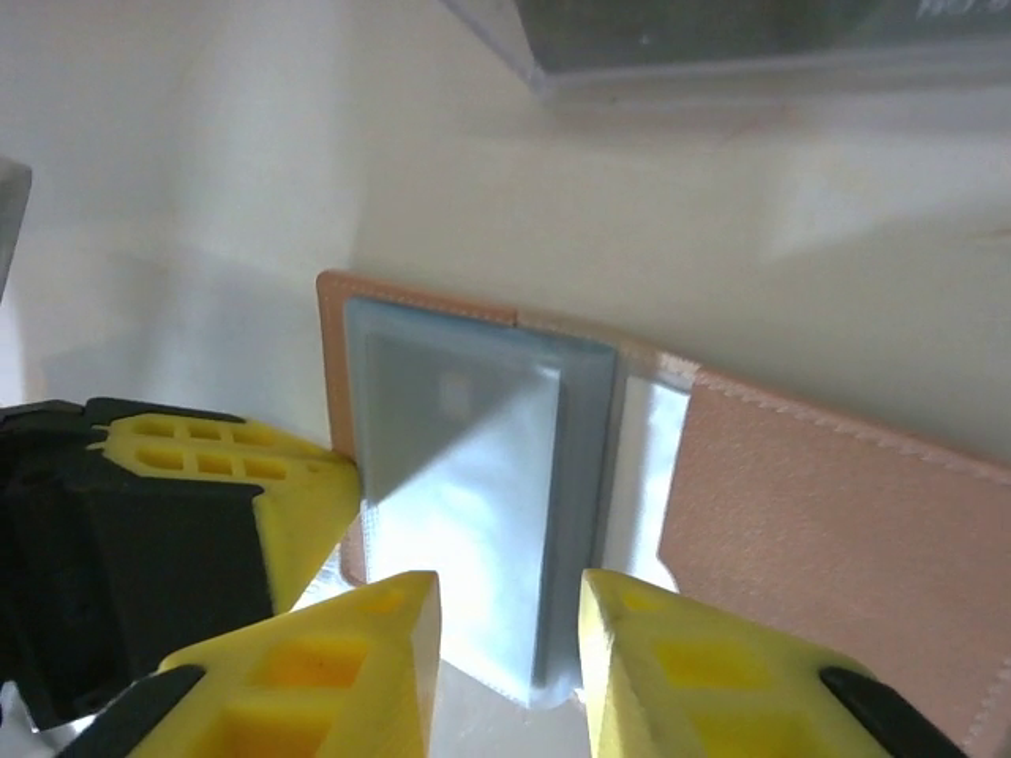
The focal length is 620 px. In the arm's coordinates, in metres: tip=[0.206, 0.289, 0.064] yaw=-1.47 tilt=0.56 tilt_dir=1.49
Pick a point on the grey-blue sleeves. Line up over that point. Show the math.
Grey-blue sleeves: at (473, 460)
Spot straight below the gripper: (620, 479)
Error right in the picture ≈ -0.033 m
Error up in the picture ≈ -0.003 m
Picture right, in the arm's axes = (cos(yaw), sin(yaw)) = (cos(-1.47), sin(-1.47)) = (0.101, -0.995)
Picture up, in the arm's axes = (-sin(yaw), cos(yaw)) = (0.995, 0.101)
Move = error right × picture right + error up × picture up = -0.033 × (0.101, -0.995) + (-0.003) × (0.995, 0.101) = (-0.006, 0.033) m
New position = tip + move = (0.206, 0.289) + (-0.006, 0.033) = (0.200, 0.322) m
Distance to move = √((-0.006)² + 0.033²) = 0.034 m
Lined up to begin with (within 0.02 m)? 0.034 ≥ 0.02, so no
